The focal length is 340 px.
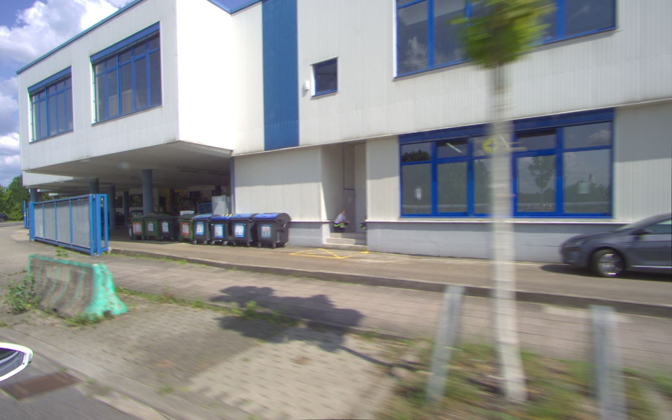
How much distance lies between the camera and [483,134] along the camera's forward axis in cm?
1099

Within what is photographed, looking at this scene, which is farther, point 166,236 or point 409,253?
point 166,236

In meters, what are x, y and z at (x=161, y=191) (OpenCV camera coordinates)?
(-21.88, -3.03, 43.03)

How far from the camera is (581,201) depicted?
980 cm

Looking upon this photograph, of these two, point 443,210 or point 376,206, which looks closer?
point 443,210

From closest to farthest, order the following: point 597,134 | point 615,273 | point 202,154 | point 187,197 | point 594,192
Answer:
point 615,273, point 594,192, point 597,134, point 202,154, point 187,197

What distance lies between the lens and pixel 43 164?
70.4ft

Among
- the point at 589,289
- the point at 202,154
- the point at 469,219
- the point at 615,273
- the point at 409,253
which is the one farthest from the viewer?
the point at 202,154

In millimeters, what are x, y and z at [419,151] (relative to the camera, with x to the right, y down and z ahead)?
(3857, -2909, 15863)

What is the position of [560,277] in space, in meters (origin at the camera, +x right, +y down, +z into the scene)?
(5.19, 1.35, 7.96)

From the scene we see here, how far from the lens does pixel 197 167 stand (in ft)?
76.5

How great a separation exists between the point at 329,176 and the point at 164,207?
33228 mm

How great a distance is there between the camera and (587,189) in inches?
383

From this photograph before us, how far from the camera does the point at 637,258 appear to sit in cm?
747

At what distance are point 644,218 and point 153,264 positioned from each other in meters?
13.0

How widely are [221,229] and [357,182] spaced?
6.77 metres

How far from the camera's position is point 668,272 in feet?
23.6

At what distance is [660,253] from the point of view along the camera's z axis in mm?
7259

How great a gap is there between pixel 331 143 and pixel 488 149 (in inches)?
226

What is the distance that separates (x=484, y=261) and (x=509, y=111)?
9372 millimetres

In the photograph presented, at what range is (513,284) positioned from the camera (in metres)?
7.09

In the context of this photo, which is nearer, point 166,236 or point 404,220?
point 404,220

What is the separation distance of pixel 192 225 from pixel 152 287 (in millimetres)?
11082
